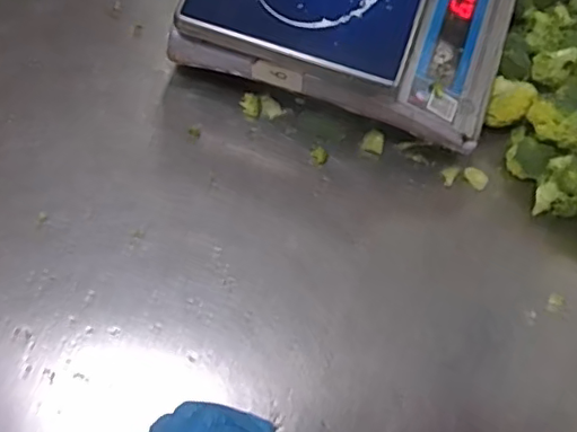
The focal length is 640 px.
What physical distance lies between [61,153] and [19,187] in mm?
52

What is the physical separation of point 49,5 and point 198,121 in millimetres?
213

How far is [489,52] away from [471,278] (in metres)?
0.220

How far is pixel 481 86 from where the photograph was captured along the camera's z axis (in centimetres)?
61.6

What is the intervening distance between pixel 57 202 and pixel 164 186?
103 mm

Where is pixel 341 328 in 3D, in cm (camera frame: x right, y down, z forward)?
(4.7, 10.1, 58.3)

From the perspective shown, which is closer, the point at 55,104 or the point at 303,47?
the point at 303,47

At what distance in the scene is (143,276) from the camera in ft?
1.899

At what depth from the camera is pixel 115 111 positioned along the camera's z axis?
25.05 inches

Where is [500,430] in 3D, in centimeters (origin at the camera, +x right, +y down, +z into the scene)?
(18.1, 18.3, 56.9)

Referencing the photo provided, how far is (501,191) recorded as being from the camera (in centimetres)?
64.7

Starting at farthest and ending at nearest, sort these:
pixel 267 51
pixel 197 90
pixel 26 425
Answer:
pixel 197 90, pixel 267 51, pixel 26 425

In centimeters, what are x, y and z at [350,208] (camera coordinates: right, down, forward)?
(5.9, -0.9, 62.3)

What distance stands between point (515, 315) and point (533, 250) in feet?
0.230

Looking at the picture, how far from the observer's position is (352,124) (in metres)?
0.649

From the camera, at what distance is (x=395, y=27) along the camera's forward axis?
560mm

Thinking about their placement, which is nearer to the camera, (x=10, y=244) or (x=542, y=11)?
(x=10, y=244)

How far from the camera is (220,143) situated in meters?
0.629

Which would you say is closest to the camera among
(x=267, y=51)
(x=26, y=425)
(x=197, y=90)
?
(x=26, y=425)

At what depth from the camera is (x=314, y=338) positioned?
0.578 metres

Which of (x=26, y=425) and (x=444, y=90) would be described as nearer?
(x=26, y=425)

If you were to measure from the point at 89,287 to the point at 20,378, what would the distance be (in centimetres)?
9.5

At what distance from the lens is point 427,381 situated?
57.3 centimetres
